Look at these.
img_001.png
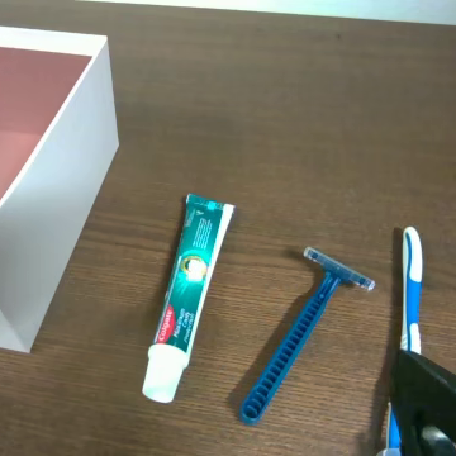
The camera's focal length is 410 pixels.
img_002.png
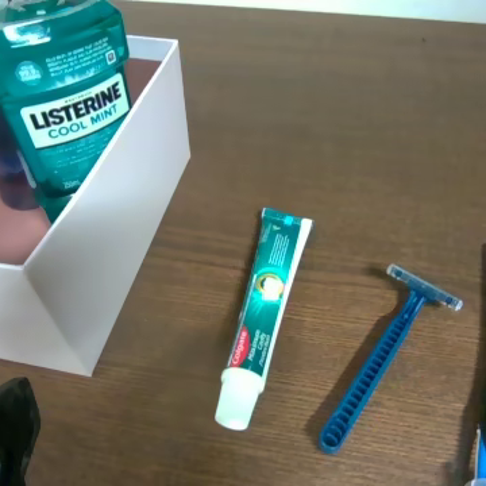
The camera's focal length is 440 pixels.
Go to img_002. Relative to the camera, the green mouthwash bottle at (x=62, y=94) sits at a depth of 22.1 cm.
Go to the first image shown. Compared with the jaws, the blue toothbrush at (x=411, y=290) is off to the right.
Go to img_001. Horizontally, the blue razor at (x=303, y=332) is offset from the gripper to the right.
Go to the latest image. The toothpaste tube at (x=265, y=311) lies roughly 13.9 cm from the fingertips.
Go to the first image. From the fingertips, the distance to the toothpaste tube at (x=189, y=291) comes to 13.9 cm.
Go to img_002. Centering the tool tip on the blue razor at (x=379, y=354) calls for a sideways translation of 6.9 cm right.
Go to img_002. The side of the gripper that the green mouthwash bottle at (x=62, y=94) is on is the left.
